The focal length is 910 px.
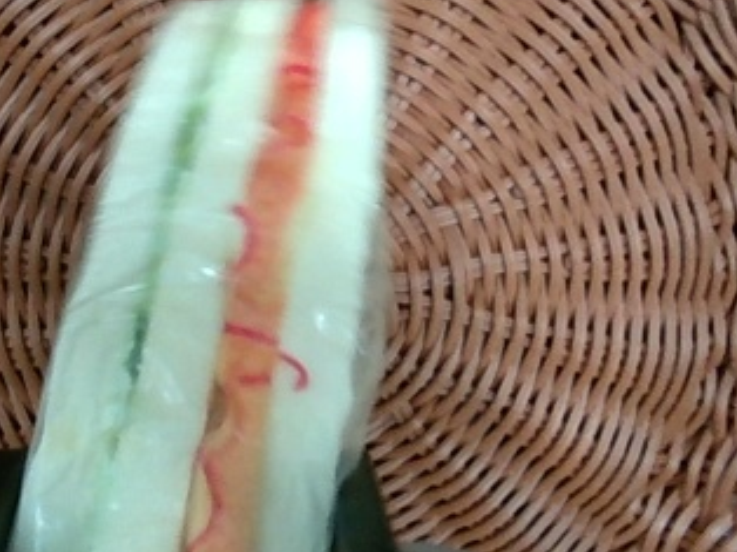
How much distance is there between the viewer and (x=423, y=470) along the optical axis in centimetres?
23.9

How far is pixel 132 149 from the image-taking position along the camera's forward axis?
0.519ft

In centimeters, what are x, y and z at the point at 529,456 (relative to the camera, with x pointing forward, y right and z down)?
(24.0, 3.9, 4.5)

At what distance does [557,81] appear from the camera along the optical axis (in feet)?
0.71

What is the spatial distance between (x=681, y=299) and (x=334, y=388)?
116mm

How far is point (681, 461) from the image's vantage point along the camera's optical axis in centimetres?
24.3

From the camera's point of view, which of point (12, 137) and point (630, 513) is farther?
point (630, 513)

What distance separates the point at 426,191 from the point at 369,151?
6.4 cm

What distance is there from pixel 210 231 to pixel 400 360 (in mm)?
95

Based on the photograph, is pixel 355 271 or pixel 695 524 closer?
pixel 355 271

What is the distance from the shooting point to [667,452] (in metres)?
0.24

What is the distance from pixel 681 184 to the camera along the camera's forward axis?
22.5 centimetres

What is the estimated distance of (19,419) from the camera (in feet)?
0.74

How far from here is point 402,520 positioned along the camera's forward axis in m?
0.24

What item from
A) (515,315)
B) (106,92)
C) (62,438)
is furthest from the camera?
(515,315)

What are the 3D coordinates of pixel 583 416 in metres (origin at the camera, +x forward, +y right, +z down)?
(0.237, 0.052, 0.034)

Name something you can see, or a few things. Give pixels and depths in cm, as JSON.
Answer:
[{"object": "sandwich", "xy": [221, 400], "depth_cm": 14.3}, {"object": "basket", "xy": [667, 95], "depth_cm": 22.2}]

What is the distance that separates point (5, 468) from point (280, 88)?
0.262 feet
